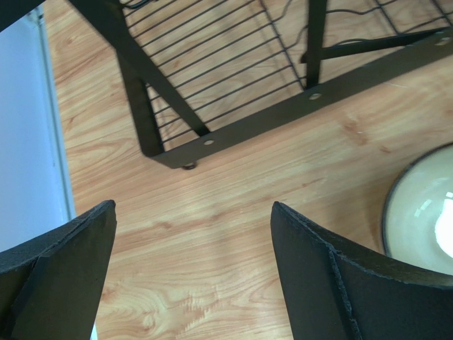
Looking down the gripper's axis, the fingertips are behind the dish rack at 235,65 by 23.0 cm.
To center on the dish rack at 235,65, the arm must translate right.
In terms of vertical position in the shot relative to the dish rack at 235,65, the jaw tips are further down.
